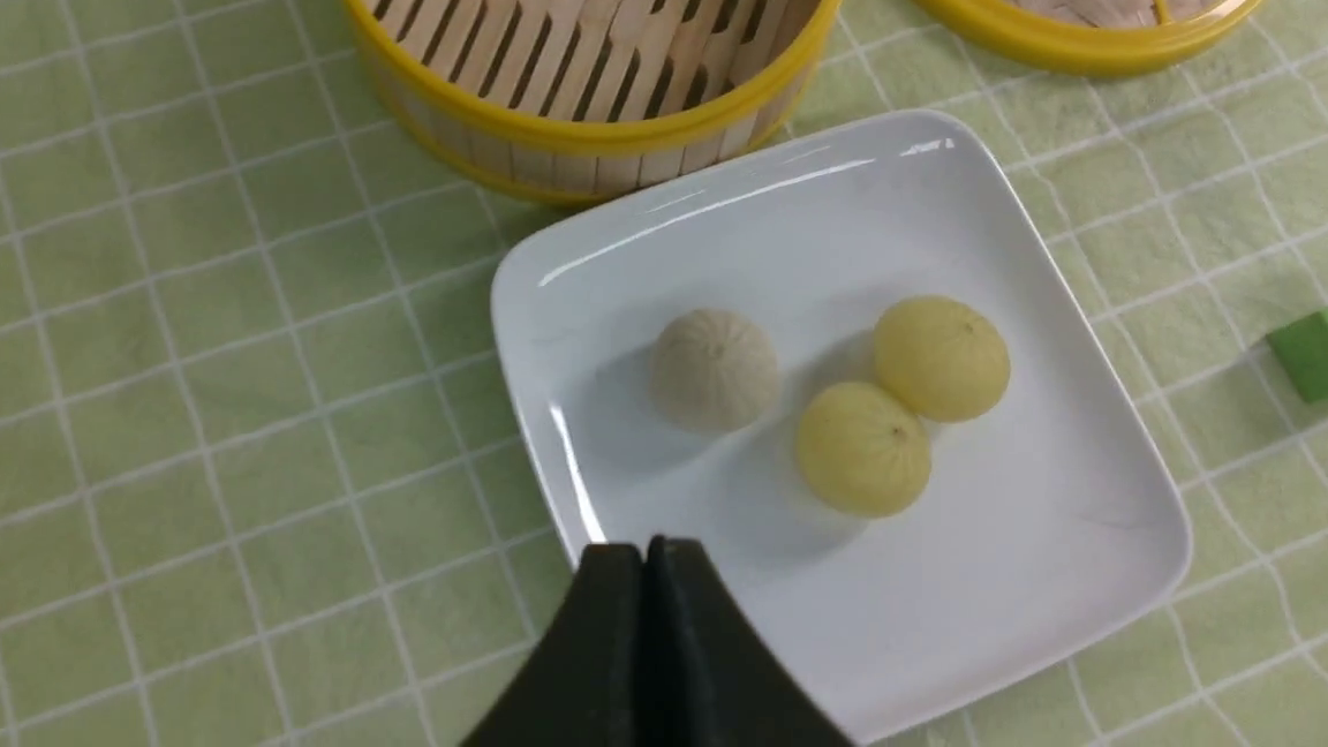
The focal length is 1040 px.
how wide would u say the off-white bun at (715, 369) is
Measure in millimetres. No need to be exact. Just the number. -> 51
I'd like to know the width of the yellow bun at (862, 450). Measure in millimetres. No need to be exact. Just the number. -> 55
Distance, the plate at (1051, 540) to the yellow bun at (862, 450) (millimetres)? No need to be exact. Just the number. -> 103
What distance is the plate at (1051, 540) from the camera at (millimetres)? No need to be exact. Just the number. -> 441
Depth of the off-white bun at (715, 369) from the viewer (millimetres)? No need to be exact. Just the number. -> 409
